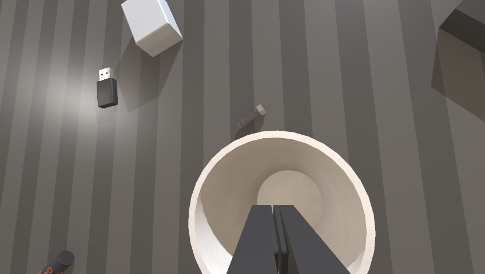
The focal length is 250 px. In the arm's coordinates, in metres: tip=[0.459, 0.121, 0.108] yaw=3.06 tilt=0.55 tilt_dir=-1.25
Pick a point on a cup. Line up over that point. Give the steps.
Cup: pixel (280, 182)
Spot straight below the gripper: (288, 200)
Gap right in the image ≈ -0.006 m
Gap up in the image ≈ 0.013 m
Image right, in the arm's axes = (cos(yaw), sin(yaw)) = (cos(3.06), sin(3.06)) = (-0.997, 0.082)
Image up, in the arm's axes = (-sin(yaw), cos(yaw)) = (-0.082, -0.997)
Move = gap right × image right + gap up × image up = -0.006 × (-0.997, 0.082) + 0.013 × (-0.082, -0.997) = (0.005, -0.013) m
New position = tip + move = (0.459, 0.121) + (0.005, -0.013) = (0.464, 0.108) m
Distance to move = √(0.005² + (-0.013)²) = 0.014 m
Lined up before the move (within 0.02 m)? 0.014 < 0.02, so yes
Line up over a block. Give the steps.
Block: pixel (151, 25)
Spot straight below the gripper: (288, 200)
Gap right in the image ≈ -0.106 m
Gap up in the image ≈ 0.143 m
Image right, in the arm's axes = (cos(yaw), sin(yaw)) = (cos(3.06), sin(3.06)) = (-0.997, 0.082)
Image up, in the arm's axes = (-sin(yaw), cos(yaw)) = (-0.082, -0.997)
Move = gap right × image right + gap up × image up = -0.106 × (-0.997, 0.082) + 0.143 × (-0.082, -0.997) = (0.094, -0.151) m
New position = tip + move = (0.459, 0.121) + (0.094, -0.151) = (0.553, -0.030) m
Distance to move = √(0.094² + (-0.151)²) = 0.178 m
Lined up before the move (within 0.02 m)? 0.178 ≥ 0.02, so no
